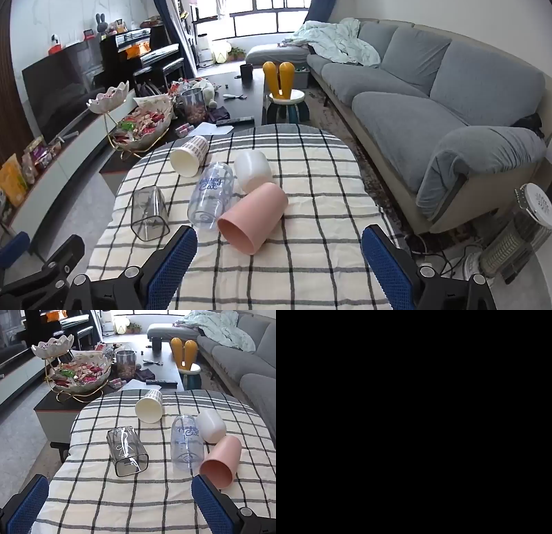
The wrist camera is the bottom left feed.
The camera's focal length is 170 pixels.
As the crow flies, the dark coffee table @ <161, 370> to the surface at <88, 337> is 253 cm.
Measured from the camera, the snack bowl stand @ <80, 373> is 76 cm away.
Between the cream cup @ <149, 406> and the white cup @ <210, 425>, the object deeper in the scene is the cream cup.
distance from the snack bowl stand @ <80, 373> to the white cup @ <210, 425> is roughly 62 cm
The checked tablecloth @ <122, 517> has a depth from the camera of 27 cm.
